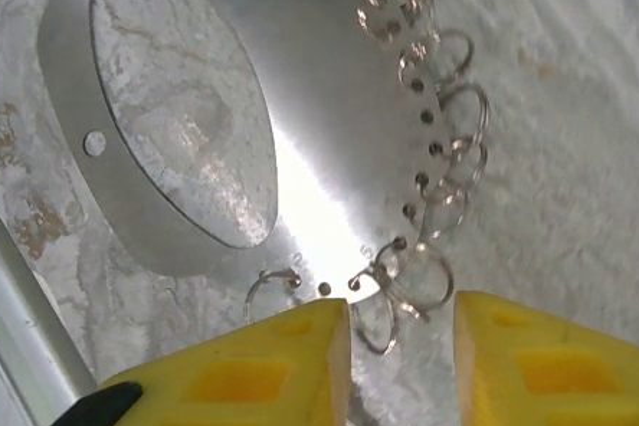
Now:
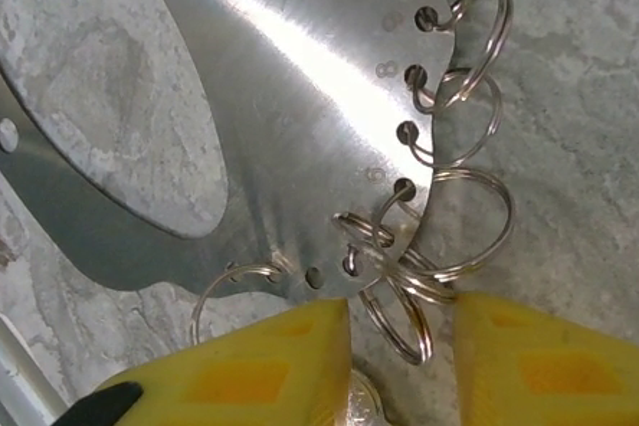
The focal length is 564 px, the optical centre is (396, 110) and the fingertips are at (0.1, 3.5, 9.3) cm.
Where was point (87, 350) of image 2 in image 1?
[114, 314]
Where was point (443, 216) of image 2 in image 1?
[418, 265]
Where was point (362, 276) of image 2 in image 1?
[360, 290]
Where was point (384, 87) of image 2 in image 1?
[401, 181]
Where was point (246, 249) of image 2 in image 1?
[277, 262]
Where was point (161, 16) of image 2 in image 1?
[251, 94]
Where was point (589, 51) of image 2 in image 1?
[515, 189]
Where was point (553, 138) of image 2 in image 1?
[485, 232]
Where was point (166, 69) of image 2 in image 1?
[243, 129]
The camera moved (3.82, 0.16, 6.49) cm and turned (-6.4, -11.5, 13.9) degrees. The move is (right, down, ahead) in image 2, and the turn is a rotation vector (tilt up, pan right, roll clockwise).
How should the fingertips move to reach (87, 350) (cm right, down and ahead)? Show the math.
In image 1: (114, 314)
Lens distortion: small
With the camera's turn undone = (114, 314) rotated by (6.4, 11.5, -13.9) degrees = (294, 277)
Parallax in x = 294 − 87 = 207 px
Pixels from centre = 294 − 396 = -102 px
Depth = (focal length × move right − pixels from centre × move ahead) / parallax = (564 × 3.82 − (-102) × 6.49) / 207 = (2154.48 − (-661.98)) / 207 = 2816.46 / 207 = 13.6 cm
Right of the camera ≈ -7.6 cm
Down from the camera ≈ 5.9 cm
Offset = (right, down, depth) − fingertips = (-7.6, 5.9, 13.6) − (0.1, 3.5, 9.3) = (-7.7, 2.4, 4.3) cm
Would the fingertips close on that exact spot? no
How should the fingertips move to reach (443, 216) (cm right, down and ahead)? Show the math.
In image 1: (418, 265)
Lens distortion: small
With the camera's turn undone = (418, 265) rotated by (6.4, 11.5, -13.9) degrees = (561, 180)
Parallax in x = 561 − 443 = 118 px
Pixels from centre = 561 − 396 = 165 px
Depth = (focal length × move right − pixels from centre × move ahead) / parallax = (564 × 3.82 − 165 × 6.49) / 118 = (2154.48 − 1070.85) / 118 = 1083.63 / 118 = 9.2 cm
Right of the camera = (x − centre x) × depth / focal length = (443 − 396) × 9.2 / 564 = 0.8 cm
Down from the camera = (y − centre y) × depth / focal length = (216 − 110) × 9.2 / 564 = 1.7 cm
Offset = (right, down, depth) − fingertips = (0.8, 1.7, 9.2) − (0.1, 3.5, 9.3) = (0.7, -1.8, -0.1) cm
Would the fingertips close on that exact spot? maybe
